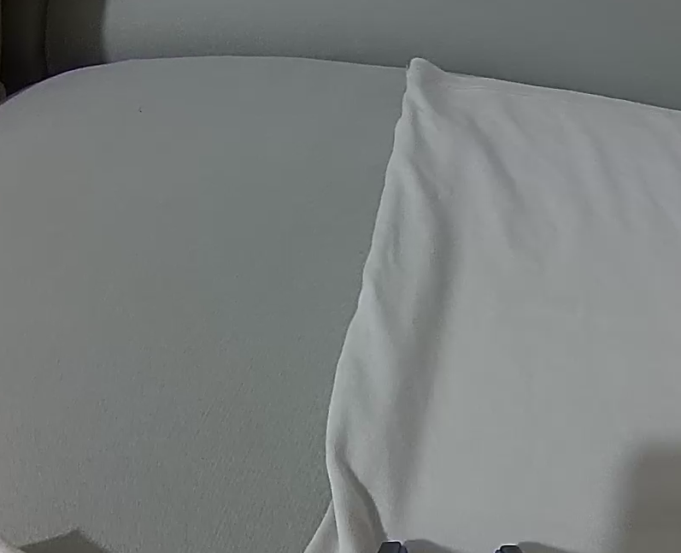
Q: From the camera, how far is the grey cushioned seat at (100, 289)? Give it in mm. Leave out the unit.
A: 226
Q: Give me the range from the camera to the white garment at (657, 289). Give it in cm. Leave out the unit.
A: 19.9
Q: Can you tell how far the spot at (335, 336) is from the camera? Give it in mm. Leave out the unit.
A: 193
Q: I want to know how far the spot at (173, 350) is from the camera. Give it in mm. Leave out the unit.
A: 196
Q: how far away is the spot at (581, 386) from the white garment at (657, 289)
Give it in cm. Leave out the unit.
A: 5.7
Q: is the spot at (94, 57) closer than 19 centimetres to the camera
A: No
